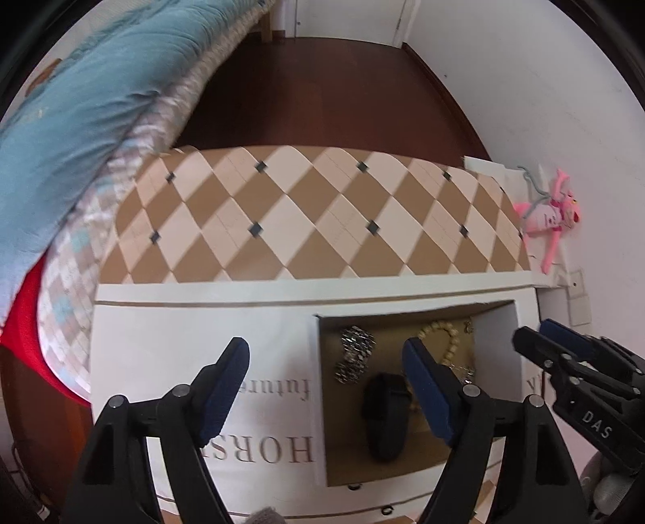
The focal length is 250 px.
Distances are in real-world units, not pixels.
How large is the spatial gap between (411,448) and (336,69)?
1.63 metres

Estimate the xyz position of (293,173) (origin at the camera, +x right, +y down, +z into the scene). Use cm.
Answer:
(-3.5, -11.4, 26.4)

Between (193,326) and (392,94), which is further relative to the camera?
(392,94)

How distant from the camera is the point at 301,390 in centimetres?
20.0

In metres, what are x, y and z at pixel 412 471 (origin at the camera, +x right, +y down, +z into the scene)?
(0.061, 0.136, 0.122)

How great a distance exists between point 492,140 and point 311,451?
4.082 feet

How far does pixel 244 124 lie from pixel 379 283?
0.99 metres

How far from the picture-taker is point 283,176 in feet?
0.86

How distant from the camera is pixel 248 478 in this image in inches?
6.53

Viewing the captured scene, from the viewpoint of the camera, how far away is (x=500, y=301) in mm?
172

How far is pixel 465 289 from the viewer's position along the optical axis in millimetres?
243

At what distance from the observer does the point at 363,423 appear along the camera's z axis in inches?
7.63

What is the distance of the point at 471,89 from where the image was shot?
824mm

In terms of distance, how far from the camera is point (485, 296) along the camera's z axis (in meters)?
0.24

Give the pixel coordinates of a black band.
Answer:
(385, 418)

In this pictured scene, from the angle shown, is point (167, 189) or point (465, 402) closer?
point (465, 402)

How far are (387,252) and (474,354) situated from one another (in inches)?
5.81

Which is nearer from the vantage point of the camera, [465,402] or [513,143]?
[465,402]
